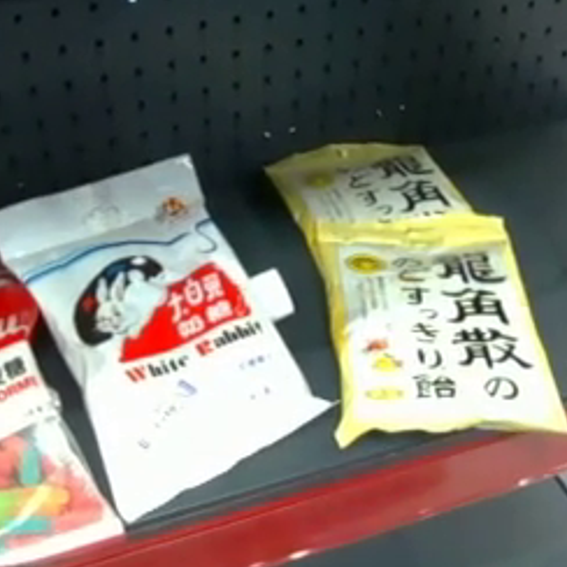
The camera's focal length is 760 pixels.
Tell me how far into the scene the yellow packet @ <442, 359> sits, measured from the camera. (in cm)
about 44.3 cm
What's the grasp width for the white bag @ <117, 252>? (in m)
about 0.120 m
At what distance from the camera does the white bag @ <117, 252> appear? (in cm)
about 46.9 cm
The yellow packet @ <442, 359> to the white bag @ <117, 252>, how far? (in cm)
about 20.6 cm
